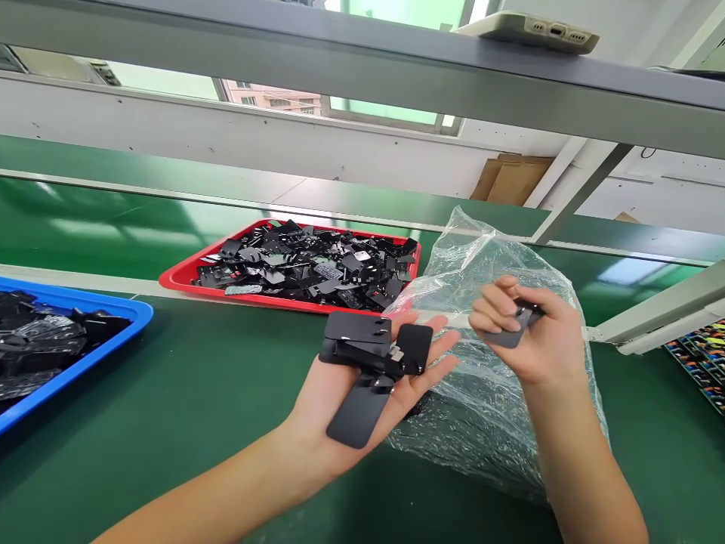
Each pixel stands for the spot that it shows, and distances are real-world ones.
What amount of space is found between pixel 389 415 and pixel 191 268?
1.673ft

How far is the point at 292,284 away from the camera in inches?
18.61

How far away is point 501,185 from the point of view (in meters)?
1.795

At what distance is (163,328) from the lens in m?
0.443

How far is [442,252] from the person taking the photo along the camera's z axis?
500 mm

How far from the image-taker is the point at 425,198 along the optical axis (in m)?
1.799

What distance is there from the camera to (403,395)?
188 mm

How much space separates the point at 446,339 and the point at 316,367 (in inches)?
4.13

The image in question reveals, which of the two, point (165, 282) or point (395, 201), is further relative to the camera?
point (395, 201)

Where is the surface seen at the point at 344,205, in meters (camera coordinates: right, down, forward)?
(-0.092, -0.535, 1.536)

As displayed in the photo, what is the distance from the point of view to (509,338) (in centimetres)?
18.9

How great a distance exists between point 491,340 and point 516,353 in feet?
0.075

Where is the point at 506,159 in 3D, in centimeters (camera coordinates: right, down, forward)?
(112.0, -116.7, 172.8)

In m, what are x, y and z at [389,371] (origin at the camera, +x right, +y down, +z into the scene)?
(0.022, 0.101, 0.186)

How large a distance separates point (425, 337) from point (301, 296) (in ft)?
0.997

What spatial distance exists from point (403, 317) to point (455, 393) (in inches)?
6.51

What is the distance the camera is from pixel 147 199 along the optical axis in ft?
10.898

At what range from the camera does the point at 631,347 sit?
1.222ft

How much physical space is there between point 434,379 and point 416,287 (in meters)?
0.282
